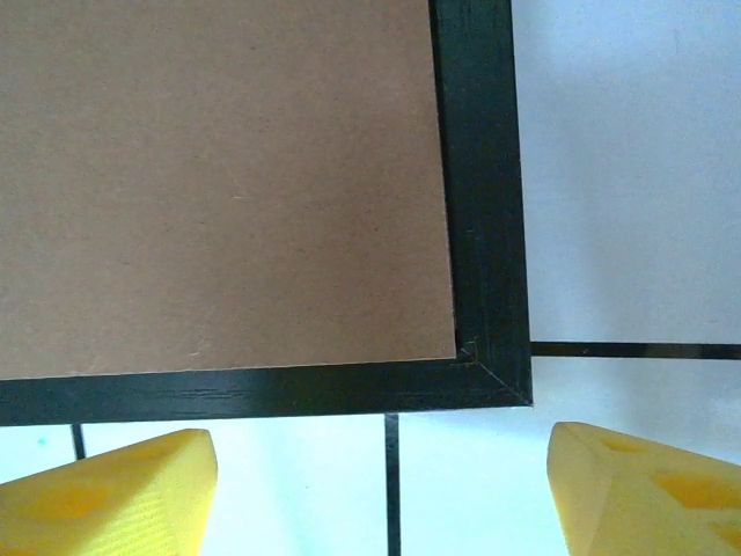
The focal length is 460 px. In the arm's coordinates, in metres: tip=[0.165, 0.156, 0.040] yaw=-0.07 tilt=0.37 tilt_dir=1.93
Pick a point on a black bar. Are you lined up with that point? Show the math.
Black bar: at (541, 348)
Spot straight below the gripper: (395, 400)
Error right in the image ≈ 0.037 m
Error up in the image ≈ 0.013 m
Image right, in the arm's axes = (cos(yaw), sin(yaw)) = (cos(-0.07), sin(-0.07)) = (0.998, -0.070)
Image up, in the arm's axes = (-sin(yaw), cos(yaw)) = (0.070, 0.998)
Move = error right × image right + error up × image up = 0.037 × (0.998, -0.070) + 0.013 × (0.070, 0.998) = (0.038, 0.010) m
Target = tip + move = (0.165, 0.156) + (0.038, 0.010) = (0.203, 0.166) m
Distance to move = √(0.038² + 0.010²) = 0.039 m
Lined up (within 0.02 m)? 0.039 ≥ 0.02, so no
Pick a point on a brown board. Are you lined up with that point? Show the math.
Brown board: at (222, 202)
Spot straight below the gripper: (395, 400)
Error right in the image ≈ -0.045 m
Error up in the image ≈ 0.052 m
Image right, in the arm's axes = (cos(yaw), sin(yaw)) = (cos(-0.07), sin(-0.07)) = (0.998, -0.070)
Image up, in the arm's axes = (-sin(yaw), cos(yaw)) = (0.070, 0.998)
Move = error right × image right + error up × image up = -0.045 × (0.998, -0.070) + 0.052 × (0.070, 0.998) = (-0.041, 0.055) m
Target = tip + move = (0.165, 0.156) + (-0.041, 0.055) = (0.124, 0.211) m
Distance to move = √((-0.041)² + 0.055²) = 0.069 m
Lined up (within 0.02 m)? 0.069 ≥ 0.02, so no
